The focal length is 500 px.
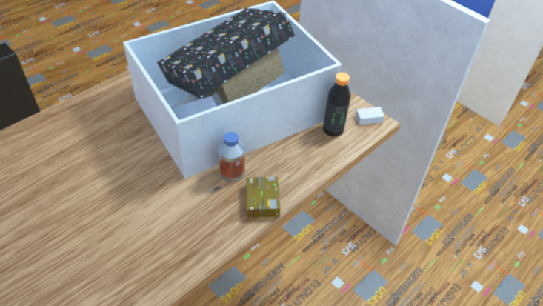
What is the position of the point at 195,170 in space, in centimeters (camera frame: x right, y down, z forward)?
(-16.6, 3.9, 111.0)

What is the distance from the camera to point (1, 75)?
2082mm

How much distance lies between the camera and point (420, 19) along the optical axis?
4.575ft

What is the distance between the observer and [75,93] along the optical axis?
8.512 ft

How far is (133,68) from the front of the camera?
115.6 cm

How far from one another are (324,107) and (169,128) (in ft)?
1.23

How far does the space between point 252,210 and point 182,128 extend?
219 mm

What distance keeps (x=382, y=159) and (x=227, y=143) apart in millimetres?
940

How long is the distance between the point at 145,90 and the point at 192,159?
0.20 meters

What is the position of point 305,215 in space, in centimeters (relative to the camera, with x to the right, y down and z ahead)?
(14.6, 26.9, 213.2)

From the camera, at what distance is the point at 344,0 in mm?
1573

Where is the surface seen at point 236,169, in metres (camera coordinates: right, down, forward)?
(-0.074, 0.035, 1.076)

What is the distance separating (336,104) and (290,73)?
0.26 metres

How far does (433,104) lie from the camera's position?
151.3 centimetres

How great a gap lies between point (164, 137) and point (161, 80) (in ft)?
0.68

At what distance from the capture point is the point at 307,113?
118.5 centimetres

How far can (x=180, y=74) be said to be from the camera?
104.2 centimetres

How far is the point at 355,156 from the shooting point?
1169 millimetres
